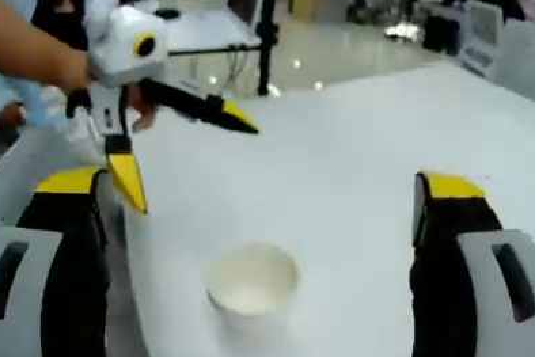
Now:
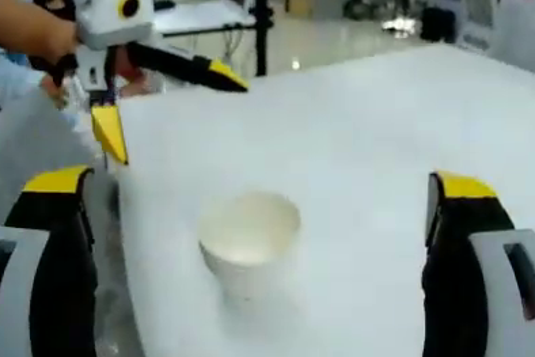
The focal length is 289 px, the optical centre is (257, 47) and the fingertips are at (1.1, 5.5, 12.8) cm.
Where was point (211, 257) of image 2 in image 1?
[217, 304]
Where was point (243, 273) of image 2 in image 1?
[247, 319]
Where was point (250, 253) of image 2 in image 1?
[253, 301]
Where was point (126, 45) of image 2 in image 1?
[140, 82]
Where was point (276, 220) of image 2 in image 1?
[276, 277]
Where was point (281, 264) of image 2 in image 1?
[278, 309]
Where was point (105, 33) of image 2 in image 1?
[120, 72]
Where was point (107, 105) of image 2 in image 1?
[125, 152]
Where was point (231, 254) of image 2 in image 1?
[236, 302]
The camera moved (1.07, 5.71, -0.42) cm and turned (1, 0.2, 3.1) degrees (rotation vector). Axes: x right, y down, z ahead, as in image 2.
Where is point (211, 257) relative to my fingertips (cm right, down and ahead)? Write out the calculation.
In image 1: (217, 304)
Lens distortion: too large to triangulate
Depth ~ 14.2 cm
Right of the camera ~ -2.9 cm
Down from the camera ~ 13.0 cm
Offset = (right, down, depth) - fingertips = (-2.9, 13.0, 14.2) - (1.1, 5.5, 12.8) = (-4.0, 7.5, 1.4) cm
Is that point where the fingertips would close? no
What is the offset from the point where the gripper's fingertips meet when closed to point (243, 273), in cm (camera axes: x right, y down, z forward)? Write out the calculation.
In image 1: (247, 319)
Lens distortion: too large to triangulate
Depth ~ 13.8 cm
Right of the camera ~ -0.9 cm
Down from the camera ~ 14.1 cm
Offset = (right, down, depth) - fingertips = (-0.9, 14.1, 13.8) - (1.1, 5.5, 12.8) = (-2.0, 8.6, 1.0) cm
Is that point where the fingertips would close? no
